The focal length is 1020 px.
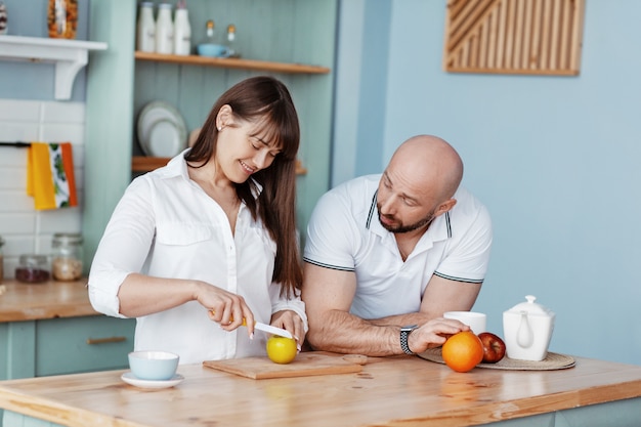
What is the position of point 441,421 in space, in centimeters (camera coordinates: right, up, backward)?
(25, -42, -208)

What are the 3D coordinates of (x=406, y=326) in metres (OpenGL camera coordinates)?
(0.24, -0.31, -2.83)

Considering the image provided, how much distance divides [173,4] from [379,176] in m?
1.88

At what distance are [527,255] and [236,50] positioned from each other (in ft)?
5.31

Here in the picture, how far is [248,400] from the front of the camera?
6.78 feet

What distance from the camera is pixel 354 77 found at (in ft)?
15.9

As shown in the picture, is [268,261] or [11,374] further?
[11,374]

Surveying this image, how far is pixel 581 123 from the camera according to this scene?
4176mm

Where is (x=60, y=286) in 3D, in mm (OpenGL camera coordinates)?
(-995, -279, -3918)

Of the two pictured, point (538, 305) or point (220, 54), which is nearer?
point (538, 305)

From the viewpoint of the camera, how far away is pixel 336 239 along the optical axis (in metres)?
2.82

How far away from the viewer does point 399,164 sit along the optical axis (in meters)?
2.75

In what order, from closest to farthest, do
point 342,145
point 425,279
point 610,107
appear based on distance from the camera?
point 425,279 → point 610,107 → point 342,145

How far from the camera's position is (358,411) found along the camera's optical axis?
2043mm

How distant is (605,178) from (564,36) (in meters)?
0.62

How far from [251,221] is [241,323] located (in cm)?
47

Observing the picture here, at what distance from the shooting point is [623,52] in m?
4.01

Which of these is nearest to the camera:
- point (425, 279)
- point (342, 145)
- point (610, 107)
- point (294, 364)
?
point (294, 364)

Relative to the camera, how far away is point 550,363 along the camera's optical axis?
2.70 meters

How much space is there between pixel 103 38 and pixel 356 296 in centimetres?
179

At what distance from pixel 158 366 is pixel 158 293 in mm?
219

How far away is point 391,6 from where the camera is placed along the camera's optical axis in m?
4.92

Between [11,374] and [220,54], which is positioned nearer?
[11,374]
